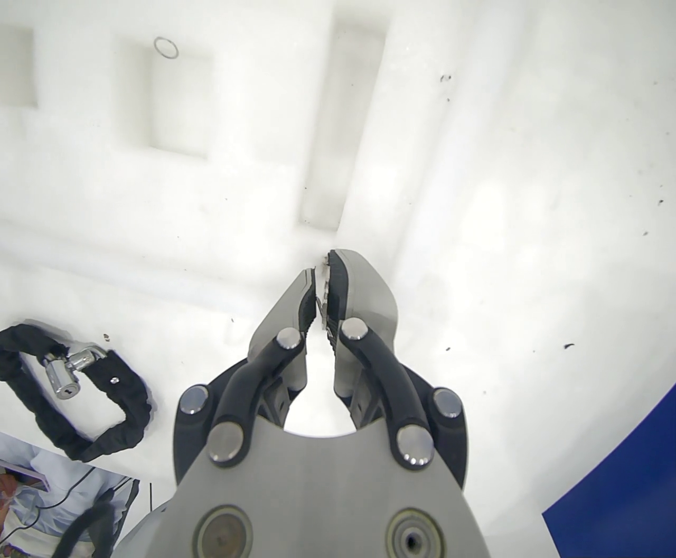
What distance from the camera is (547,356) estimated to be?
19.4 centimetres

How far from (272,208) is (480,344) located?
0.19 m

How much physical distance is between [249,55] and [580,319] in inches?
11.09

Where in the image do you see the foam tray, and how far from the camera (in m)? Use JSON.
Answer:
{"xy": [253, 158], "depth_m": 0.149}

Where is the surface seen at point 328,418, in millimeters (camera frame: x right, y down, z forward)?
(-3, 153, 247)

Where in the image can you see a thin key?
(319, 303)

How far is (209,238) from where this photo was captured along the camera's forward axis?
17.4cm

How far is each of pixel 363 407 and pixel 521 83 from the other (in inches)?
6.94

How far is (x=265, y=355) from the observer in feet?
0.25

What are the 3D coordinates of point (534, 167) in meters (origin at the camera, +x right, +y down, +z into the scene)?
(0.121, -0.058, 0.142)

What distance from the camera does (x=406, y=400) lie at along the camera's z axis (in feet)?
0.22

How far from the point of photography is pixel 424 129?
0.448 ft

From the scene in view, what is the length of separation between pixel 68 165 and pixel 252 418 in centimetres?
21.4

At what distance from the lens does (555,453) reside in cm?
24.3

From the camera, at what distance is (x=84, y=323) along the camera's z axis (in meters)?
0.23

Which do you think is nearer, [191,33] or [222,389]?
[222,389]

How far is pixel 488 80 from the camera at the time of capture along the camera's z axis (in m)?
0.12

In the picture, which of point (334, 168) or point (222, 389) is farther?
point (334, 168)

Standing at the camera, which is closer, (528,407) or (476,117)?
(476,117)
